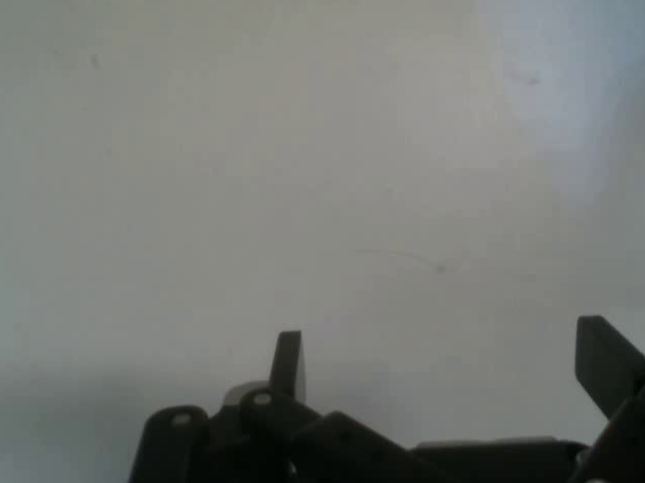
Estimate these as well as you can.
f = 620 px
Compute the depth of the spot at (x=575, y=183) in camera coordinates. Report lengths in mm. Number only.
338

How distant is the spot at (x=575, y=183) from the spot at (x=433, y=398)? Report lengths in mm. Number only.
141

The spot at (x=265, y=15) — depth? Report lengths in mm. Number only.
327

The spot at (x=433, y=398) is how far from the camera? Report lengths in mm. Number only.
338

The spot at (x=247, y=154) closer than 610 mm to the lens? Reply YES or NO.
YES.

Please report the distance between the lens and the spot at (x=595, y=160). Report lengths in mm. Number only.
338

